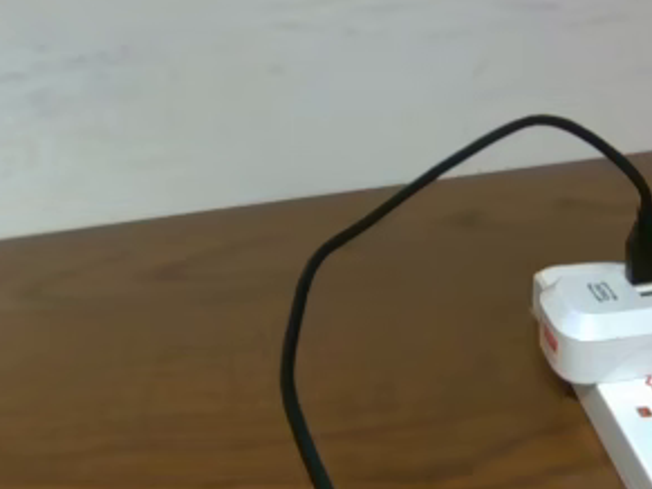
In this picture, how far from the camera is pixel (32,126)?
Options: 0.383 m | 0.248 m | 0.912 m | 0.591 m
0.591 m
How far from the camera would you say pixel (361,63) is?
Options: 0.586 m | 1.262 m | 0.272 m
0.586 m
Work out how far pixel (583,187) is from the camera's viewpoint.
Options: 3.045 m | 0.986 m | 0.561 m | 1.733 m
0.561 m
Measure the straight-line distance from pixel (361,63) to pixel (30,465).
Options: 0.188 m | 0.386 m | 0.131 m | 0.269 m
0.386 m
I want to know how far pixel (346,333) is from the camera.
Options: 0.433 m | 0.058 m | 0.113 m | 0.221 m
0.433 m
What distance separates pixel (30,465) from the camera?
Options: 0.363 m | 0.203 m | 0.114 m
0.363 m
